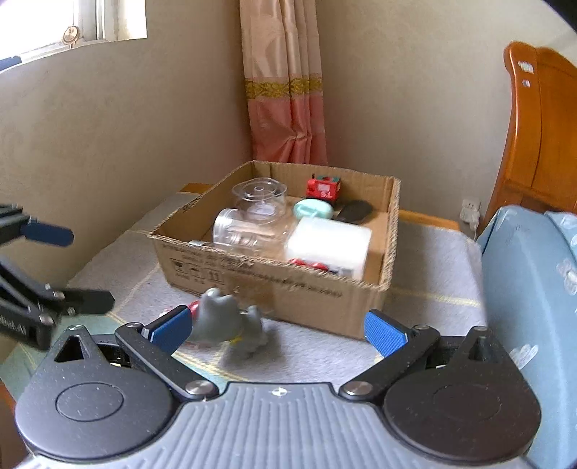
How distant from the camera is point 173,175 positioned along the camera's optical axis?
1.922 ft

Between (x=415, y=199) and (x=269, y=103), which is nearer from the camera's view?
(x=269, y=103)

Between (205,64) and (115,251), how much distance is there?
523mm

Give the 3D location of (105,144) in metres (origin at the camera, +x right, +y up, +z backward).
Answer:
(-0.323, 0.192, -0.391)

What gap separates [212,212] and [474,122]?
3.188 feet

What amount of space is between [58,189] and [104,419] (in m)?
0.458

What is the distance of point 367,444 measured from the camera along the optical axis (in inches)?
1.51

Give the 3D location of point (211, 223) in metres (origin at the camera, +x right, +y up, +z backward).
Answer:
(-0.100, 0.036, -0.375)

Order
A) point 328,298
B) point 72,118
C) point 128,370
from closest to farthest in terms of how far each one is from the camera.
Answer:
point 128,370, point 328,298, point 72,118

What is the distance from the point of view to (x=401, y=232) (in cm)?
37.8

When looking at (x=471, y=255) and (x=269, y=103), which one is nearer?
(x=471, y=255)

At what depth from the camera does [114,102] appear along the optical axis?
1.239 feet

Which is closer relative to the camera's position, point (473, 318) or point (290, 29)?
point (473, 318)

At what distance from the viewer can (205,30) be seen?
50.4 cm

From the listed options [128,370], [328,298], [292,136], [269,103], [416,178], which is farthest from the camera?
[416,178]

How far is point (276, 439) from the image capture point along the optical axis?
4.1cm

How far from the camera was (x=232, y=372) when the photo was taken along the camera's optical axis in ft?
0.737

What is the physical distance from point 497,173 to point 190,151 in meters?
1.092

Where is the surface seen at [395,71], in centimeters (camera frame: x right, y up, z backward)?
(41.2, 63.4, -75.1)

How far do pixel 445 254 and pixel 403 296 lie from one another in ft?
0.384

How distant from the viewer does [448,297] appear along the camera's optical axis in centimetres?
27.4

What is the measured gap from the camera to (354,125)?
938 millimetres

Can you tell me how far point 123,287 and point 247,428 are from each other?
337 mm
